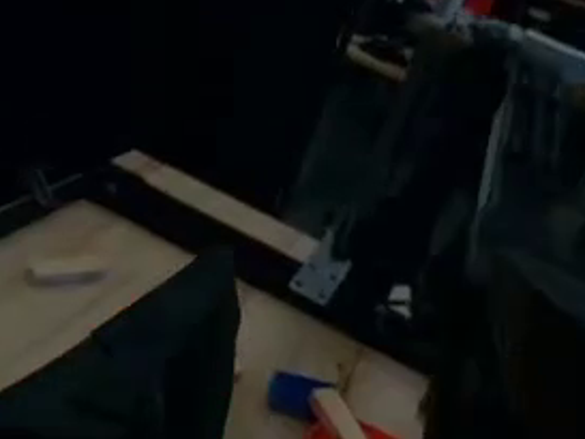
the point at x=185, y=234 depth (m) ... 0.87
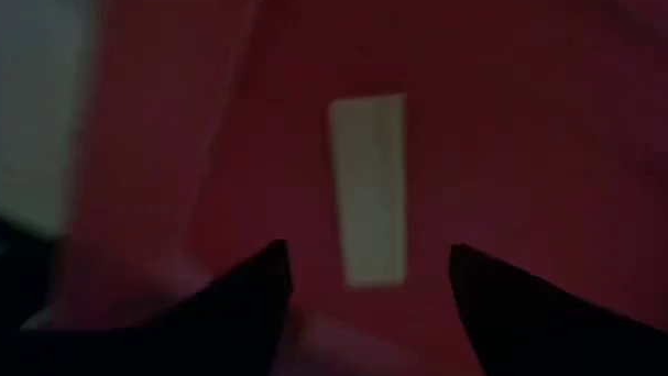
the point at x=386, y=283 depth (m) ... 0.17
